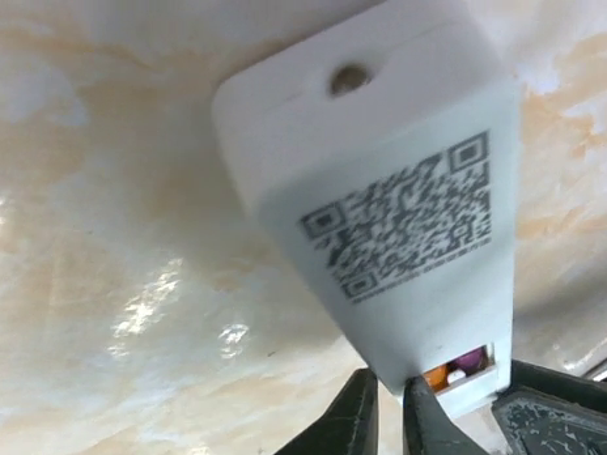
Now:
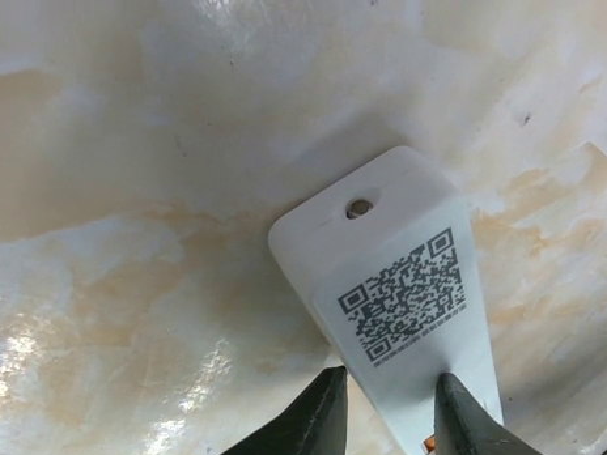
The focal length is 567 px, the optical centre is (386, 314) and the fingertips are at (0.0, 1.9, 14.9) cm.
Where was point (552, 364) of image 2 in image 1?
[564, 283]
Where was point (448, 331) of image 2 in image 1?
[459, 271]
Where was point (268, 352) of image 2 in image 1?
[229, 264]
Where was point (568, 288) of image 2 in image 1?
[604, 199]
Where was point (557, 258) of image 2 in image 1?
[603, 160]
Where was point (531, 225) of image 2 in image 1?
[585, 114]
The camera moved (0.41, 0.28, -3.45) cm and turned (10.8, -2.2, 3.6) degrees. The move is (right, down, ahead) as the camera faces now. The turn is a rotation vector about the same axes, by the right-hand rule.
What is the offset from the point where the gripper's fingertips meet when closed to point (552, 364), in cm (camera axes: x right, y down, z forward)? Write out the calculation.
In image 1: (564, 283)
Lens distortion: small
With the camera's turn undone = (564, 283) rotated by (-10.8, 2.2, -3.6) degrees = (590, 379)
Shift in x = 590 - 552 = 38 px
Pixels from centre = 590 - 386 = 204 px
Depth = (focal length * move right - pixels from centre * move ahead) / shift = (567 * 0.41 - 204 * (-3.45)) / 38 = (232.47 - (-703.8)) / 38 = 936.27 / 38 = 24.6 cm
Right of the camera = (x - centre x) * depth / focal length = (552 - 386) * 24.6 / 567 = 7.2 cm
Down from the camera = (y - centre y) * depth / focal length = (364 - 314) * 24.6 / 567 = 2.2 cm
From the fingertips = (right, down, depth) - fingertips = (7.2, 2.2, 24.6) - (0.0, 1.9, 14.9) = (7.2, 0.3, 9.7) cm
Would the fingertips close on that exact spot? no
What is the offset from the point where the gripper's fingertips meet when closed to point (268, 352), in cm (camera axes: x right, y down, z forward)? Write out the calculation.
In image 1: (229, 264)
Lens distortion: small
With the camera's turn undone = (229, 264) rotated by (-10.8, 2.2, -3.6) degrees = (252, 380)
Shift in y = 380 - 352 = 28 px
Pixels from centre = 380 - 314 = 66 px
Depth = (focal length * move down - pixels from centre * move ahead) / shift = (567 * 0.28 - 66 * (-3.45)) / 28 = (158.76 - (-227.7)) / 28 = 386.46 / 28 = 13.8 cm
Right of the camera = (x - centre x) * depth / focal length = (268 - 386) * 13.8 / 567 = -2.9 cm
Down from the camera = (y - centre y) * depth / focal length = (352 - 314) * 13.8 / 567 = 0.9 cm
From the fingertips = (right, down, depth) - fingertips = (-2.9, 0.9, 13.8) - (0.0, 1.9, 14.9) = (-2.9, -1.0, -1.1) cm
Would the fingertips close on that exact spot? maybe
